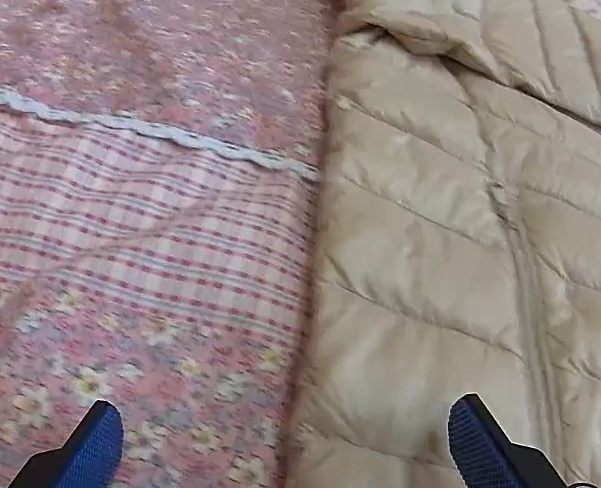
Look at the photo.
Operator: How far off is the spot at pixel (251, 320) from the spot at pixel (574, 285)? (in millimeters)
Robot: 129
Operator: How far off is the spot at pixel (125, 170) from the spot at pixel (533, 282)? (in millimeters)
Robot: 157
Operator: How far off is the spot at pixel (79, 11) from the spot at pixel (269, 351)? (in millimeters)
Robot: 215
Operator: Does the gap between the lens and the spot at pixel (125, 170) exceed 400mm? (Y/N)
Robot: N.
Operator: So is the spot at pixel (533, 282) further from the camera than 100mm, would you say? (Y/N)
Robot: Y.
